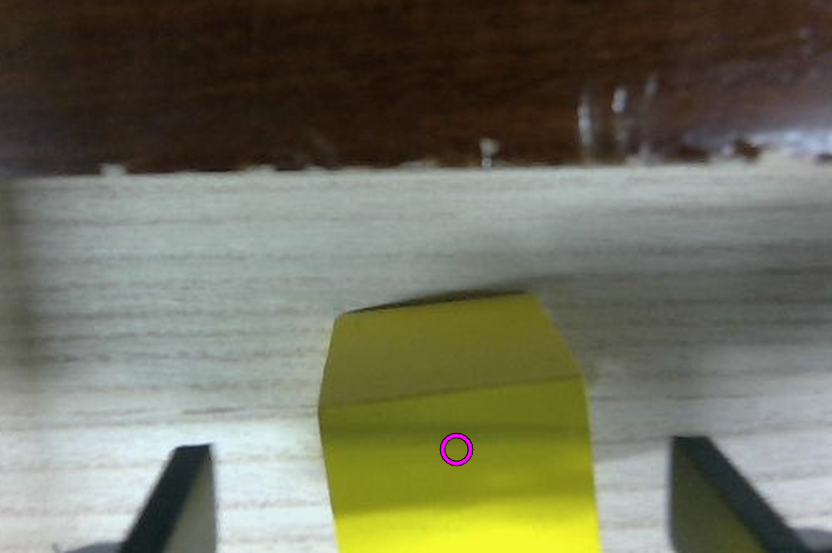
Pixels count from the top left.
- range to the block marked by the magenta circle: 13.1 centimeters
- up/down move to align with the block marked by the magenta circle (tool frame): up: 1.6 centimeters
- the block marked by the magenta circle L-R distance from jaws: right: 0.1 centimeters
